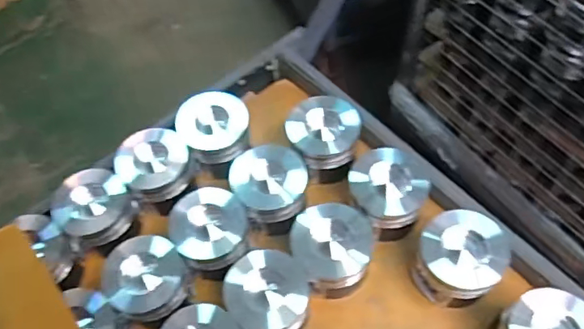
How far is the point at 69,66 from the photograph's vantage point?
6.079ft

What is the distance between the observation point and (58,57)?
1871 millimetres

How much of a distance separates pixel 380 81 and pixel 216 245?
1.119m

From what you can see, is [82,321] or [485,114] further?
[485,114]

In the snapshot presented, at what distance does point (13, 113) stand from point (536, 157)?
1.673 metres

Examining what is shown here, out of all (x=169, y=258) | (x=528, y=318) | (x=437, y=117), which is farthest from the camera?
(x=437, y=117)

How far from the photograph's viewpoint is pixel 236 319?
676 millimetres

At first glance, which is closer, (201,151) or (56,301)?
(56,301)

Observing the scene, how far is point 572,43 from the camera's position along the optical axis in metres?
0.984

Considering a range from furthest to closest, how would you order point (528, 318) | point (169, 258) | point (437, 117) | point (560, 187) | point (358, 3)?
point (358, 3)
point (437, 117)
point (560, 187)
point (169, 258)
point (528, 318)

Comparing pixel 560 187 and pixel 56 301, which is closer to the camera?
pixel 56 301

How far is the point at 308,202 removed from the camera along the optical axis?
2.799 feet

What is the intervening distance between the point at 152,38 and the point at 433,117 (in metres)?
1.081

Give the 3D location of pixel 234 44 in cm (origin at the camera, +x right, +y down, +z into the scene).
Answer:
(-23.0, -47.2, 206.4)

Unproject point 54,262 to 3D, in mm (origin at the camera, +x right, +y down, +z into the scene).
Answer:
(-354, 146, 750)

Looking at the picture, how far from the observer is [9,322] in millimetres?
692

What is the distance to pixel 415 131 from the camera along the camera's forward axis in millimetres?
1506

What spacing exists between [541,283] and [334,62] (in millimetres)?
1106

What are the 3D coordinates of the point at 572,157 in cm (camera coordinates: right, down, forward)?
(60.1, -1.4, 114.0)

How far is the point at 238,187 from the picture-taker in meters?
0.770

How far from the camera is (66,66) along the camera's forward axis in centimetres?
185.4

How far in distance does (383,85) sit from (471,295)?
1076mm

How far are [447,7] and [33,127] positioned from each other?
140.3 centimetres
